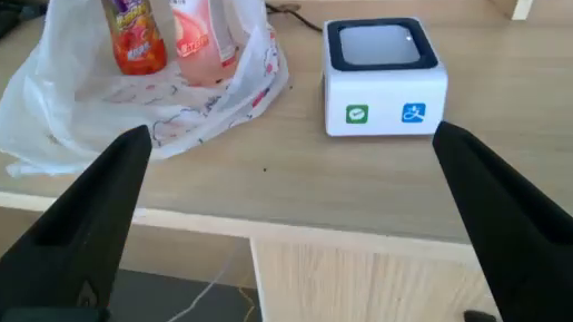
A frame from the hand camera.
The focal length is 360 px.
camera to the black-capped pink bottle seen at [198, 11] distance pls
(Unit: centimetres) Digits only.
36.4
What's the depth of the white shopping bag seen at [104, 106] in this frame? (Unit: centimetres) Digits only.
38.3
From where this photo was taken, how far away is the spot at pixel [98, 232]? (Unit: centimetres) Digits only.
8.0
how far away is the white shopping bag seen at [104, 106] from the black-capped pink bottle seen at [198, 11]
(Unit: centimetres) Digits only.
14.3
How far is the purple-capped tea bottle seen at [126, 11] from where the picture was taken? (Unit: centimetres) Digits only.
40.3
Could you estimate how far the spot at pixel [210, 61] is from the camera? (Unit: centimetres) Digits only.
40.0
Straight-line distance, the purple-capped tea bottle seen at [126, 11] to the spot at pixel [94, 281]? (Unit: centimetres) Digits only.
40.3
